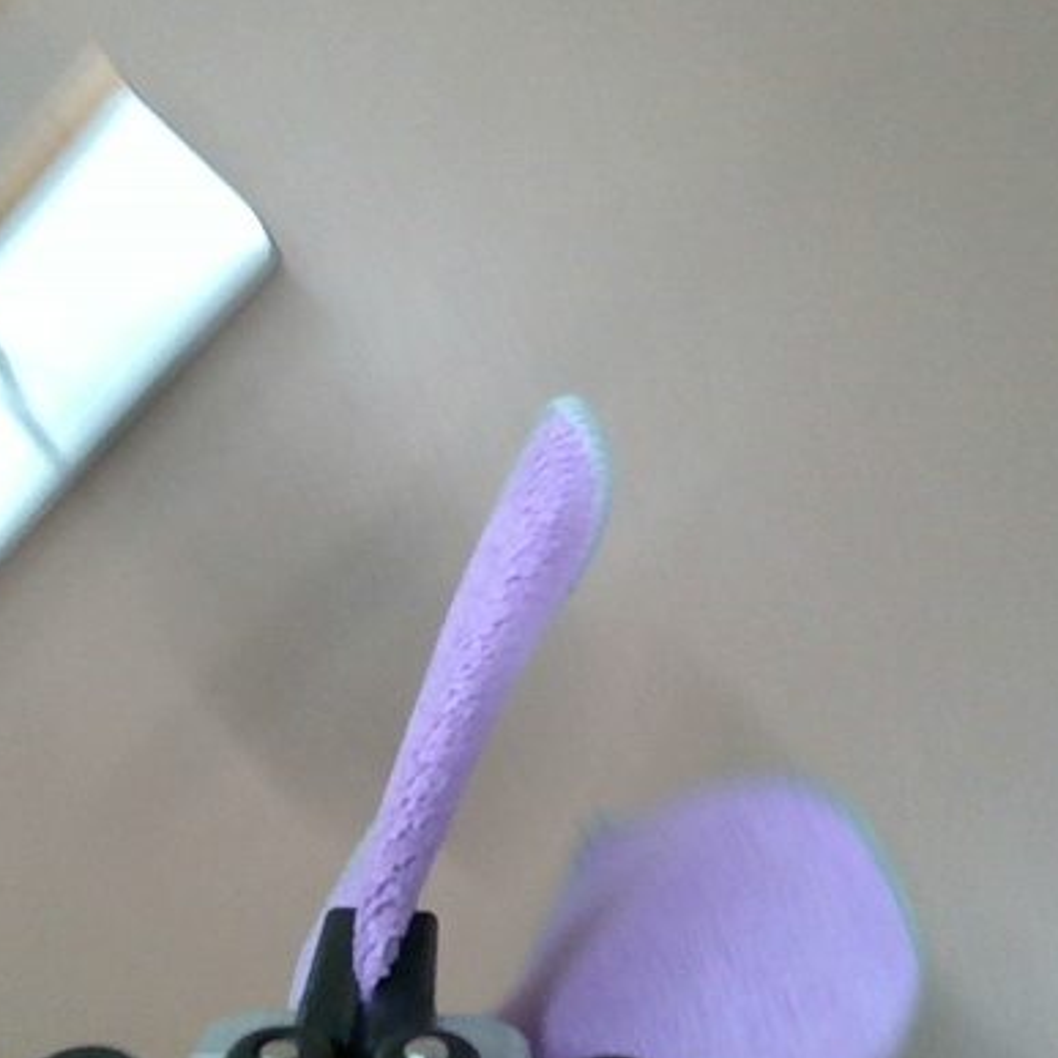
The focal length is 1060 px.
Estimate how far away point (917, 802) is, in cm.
37.7
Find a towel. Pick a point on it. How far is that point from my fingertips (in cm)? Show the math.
Where the fingertips would meet: at (379, 1013), depth ≈ 16.4 cm
Towel: at (507, 630), depth ≈ 15.3 cm
Ahead = object depth − fingertip depth = 15.3 − 16.4 = -1.1 cm
Right of the fingertips ≈ 1.9 cm
Down from the fingertips ≈ -6.0 cm
Total distance = √(ahead² + right² + down²) = √((-1.1)² + 1.9² + (-6.0)²) = 6.4 cm
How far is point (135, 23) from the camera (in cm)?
46.5
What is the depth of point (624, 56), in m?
0.416
